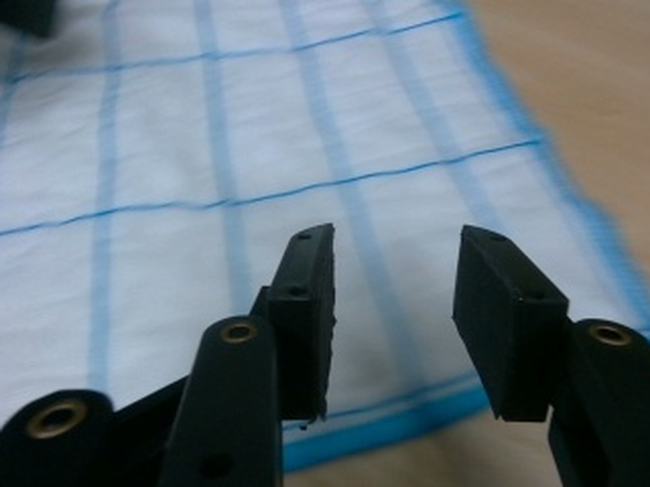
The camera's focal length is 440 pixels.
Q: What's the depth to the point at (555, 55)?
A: Roughly 22.7 cm.
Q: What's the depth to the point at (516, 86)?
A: Roughly 21.3 cm.
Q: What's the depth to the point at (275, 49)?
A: Roughly 23.1 cm.
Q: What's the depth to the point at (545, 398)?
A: Roughly 7.1 cm.
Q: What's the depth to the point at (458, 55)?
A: Roughly 22.7 cm.
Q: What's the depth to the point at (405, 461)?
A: Roughly 12.2 cm.
